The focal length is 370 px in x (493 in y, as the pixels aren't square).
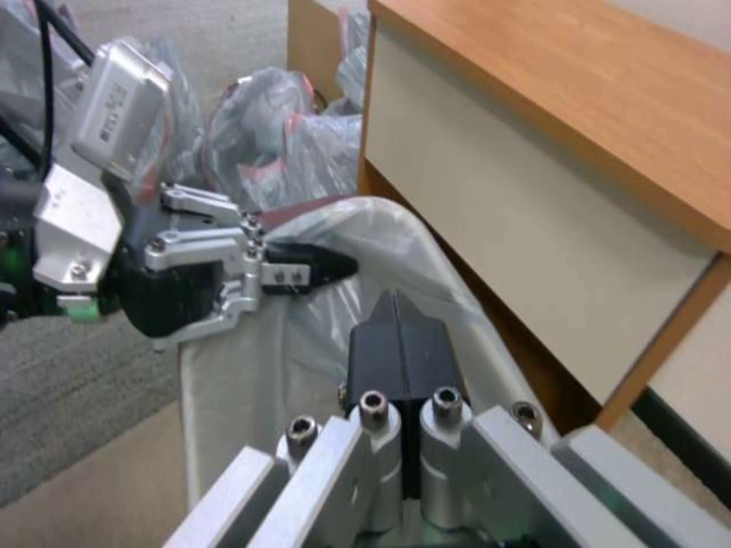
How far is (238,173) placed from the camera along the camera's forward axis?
84.4 cm

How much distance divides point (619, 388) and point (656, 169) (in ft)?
0.512

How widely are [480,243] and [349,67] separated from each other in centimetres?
63.6

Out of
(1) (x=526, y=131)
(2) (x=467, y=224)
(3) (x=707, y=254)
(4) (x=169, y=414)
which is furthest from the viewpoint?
(4) (x=169, y=414)

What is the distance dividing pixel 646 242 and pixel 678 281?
3.0cm

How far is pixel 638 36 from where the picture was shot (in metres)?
0.460

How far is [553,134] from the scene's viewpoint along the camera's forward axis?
1.032 feet

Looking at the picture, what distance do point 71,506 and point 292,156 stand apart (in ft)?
1.774

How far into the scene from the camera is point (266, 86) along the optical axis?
852 millimetres

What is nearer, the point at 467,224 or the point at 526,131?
the point at 526,131

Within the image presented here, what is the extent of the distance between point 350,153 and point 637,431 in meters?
0.678

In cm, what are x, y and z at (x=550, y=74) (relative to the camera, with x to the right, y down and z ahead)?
(18.2, -15.0, 36.2)

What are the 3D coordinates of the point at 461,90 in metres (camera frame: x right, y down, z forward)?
(0.098, -0.144, 0.380)

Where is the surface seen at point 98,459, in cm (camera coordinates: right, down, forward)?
(-38.3, 19.7, 52.5)

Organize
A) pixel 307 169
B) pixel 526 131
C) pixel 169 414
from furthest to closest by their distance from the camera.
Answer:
pixel 307 169, pixel 169 414, pixel 526 131

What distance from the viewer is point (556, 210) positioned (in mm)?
342

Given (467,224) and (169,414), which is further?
(169,414)

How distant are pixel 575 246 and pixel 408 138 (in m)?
0.219

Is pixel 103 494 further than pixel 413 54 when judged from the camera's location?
Yes

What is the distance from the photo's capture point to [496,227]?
405mm

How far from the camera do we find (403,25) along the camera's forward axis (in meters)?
0.406

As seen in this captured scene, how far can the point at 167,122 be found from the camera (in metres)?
0.771

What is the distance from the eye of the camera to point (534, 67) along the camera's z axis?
36.8cm
